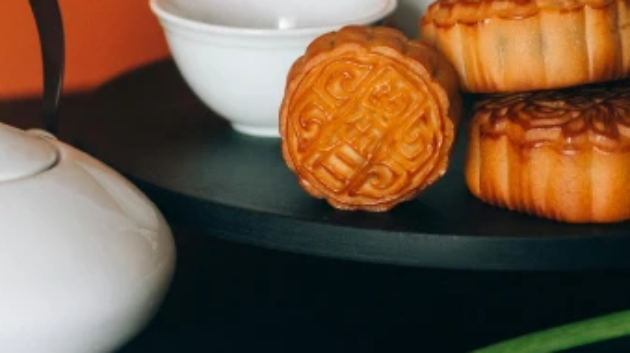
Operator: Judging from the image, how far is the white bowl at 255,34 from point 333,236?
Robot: 10.3 cm
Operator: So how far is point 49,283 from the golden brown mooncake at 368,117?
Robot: 12.9 cm
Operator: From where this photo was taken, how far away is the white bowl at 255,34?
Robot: 93.8 cm
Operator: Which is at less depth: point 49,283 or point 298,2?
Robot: Point 49,283
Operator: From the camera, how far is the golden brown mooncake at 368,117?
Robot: 87.0 cm
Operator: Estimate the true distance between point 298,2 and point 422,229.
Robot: 19.7 cm
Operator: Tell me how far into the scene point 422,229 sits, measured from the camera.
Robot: 85.4 cm
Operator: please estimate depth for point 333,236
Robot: 86.1 cm
